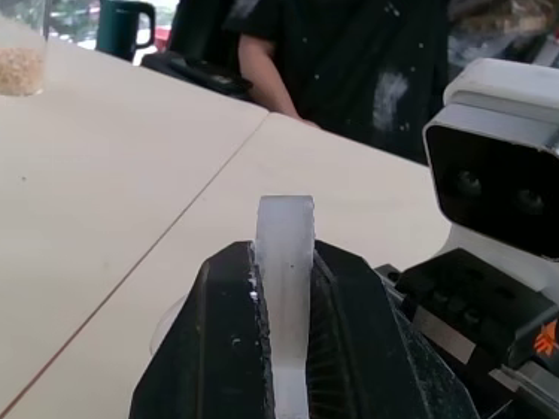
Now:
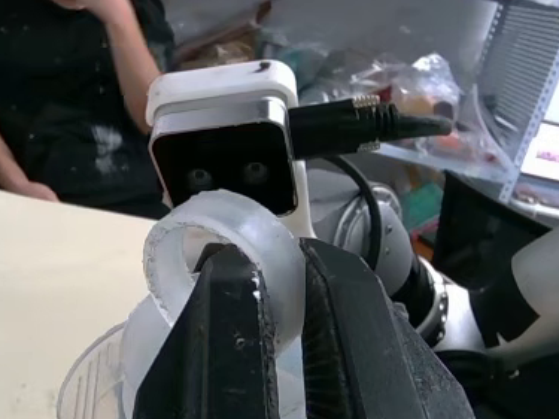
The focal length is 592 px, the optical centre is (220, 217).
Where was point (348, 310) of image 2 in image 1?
on the gripper
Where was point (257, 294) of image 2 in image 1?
on the gripper
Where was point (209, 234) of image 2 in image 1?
moved
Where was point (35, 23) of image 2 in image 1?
out of view
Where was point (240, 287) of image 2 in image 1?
on the gripper
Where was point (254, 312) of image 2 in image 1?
on the gripper
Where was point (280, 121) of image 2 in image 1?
moved
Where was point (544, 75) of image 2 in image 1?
out of view
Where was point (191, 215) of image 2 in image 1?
moved
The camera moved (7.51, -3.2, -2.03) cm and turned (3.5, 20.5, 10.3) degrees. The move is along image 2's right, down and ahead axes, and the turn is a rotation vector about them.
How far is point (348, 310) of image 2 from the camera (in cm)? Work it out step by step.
Same point in image 1: it moves with the camera, so can't triangulate
Estimated depth ≈ 7.5 cm
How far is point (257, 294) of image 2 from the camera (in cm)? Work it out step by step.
Same point in image 1: it moves with the camera, so can't triangulate
Estimated depth ≈ 8.1 cm
